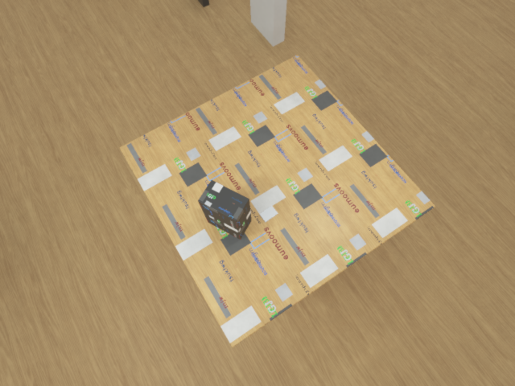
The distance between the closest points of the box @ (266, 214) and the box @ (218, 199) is 1.5 inches.
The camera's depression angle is 67 degrees.
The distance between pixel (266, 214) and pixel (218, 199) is 10.2 inches.
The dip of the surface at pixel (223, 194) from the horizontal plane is 0 degrees.
